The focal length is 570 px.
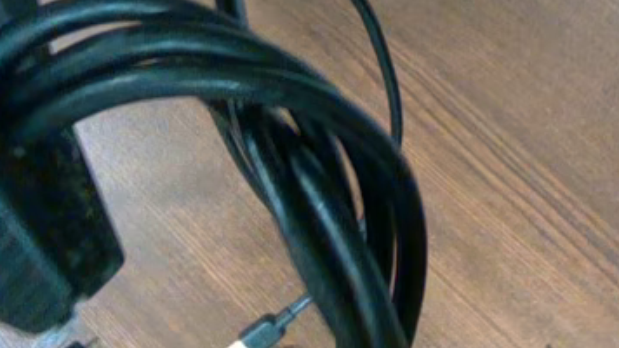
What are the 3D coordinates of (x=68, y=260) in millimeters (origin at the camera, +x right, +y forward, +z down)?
(-42, 107, 15)

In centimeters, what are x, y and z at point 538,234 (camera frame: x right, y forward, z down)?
(15.3, 36.0, 4.0)

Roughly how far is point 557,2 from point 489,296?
9.04 inches

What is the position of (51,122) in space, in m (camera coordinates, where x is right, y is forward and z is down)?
(-0.043, 0.102, -0.009)

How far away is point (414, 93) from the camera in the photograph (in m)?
0.402

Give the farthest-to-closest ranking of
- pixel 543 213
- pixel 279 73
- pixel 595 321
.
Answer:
pixel 543 213 > pixel 595 321 > pixel 279 73

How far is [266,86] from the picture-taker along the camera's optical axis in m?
0.100

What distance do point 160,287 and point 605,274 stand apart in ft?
0.959

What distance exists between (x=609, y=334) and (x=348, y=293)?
0.995ft

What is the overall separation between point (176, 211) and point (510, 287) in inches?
9.06

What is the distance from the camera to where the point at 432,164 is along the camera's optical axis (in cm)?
38.5

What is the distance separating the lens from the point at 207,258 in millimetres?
389

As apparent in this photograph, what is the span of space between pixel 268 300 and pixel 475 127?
0.184 m

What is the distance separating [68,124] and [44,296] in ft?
0.100

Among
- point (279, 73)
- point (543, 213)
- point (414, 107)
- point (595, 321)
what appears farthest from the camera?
point (414, 107)

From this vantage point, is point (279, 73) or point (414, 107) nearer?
point (279, 73)

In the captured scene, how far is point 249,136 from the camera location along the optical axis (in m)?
0.108

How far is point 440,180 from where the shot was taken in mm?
381

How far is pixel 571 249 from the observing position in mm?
354

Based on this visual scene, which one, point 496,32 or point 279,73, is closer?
point 279,73

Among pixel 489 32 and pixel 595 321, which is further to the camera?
pixel 489 32

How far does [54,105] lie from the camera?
0.101 metres

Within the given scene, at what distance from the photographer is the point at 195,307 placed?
380mm
